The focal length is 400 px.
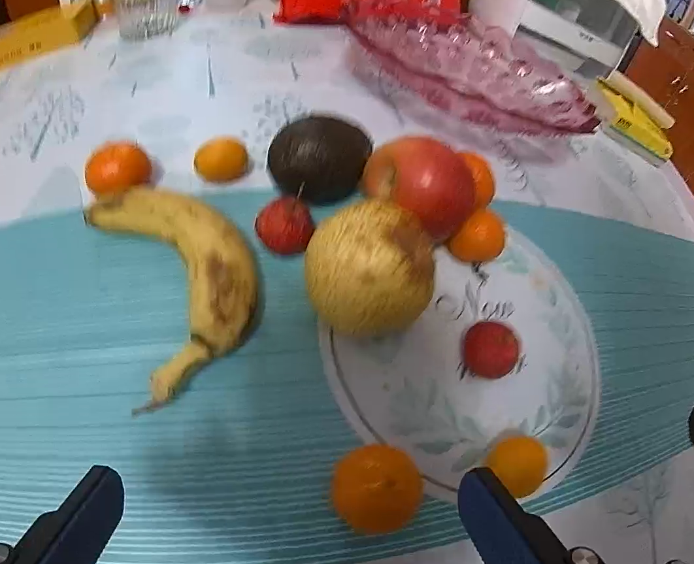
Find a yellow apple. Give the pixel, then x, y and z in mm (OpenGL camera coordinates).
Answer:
(367, 270), at (9, 5, -175)

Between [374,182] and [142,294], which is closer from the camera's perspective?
[142,294]

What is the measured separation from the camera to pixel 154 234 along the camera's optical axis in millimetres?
207

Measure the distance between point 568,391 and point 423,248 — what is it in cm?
13.8

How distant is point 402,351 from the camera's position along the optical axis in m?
0.217

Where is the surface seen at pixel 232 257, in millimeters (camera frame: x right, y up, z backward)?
(-56, 13, -196)

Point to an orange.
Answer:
(516, 464)

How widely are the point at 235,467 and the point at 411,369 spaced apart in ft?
0.345

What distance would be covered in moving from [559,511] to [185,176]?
0.323m

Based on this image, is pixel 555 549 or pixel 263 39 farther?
pixel 263 39

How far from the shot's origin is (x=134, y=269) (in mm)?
213

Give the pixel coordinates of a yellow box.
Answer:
[29,45]

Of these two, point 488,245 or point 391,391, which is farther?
point 488,245

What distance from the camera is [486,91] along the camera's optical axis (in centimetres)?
41.8

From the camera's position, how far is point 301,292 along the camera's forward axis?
0.225m

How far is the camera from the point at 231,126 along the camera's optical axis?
11.78 inches

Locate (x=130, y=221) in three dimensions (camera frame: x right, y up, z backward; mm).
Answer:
(-121, 39, -205)

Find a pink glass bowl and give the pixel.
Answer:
[472, 66]

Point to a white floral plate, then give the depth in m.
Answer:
[549, 390], 0.225 m

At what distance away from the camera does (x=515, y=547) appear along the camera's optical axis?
0.072 metres

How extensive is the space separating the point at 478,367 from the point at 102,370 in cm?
20.0

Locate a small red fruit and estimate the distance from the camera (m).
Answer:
[489,349], 0.203 m

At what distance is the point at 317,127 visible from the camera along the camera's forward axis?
0.761 ft
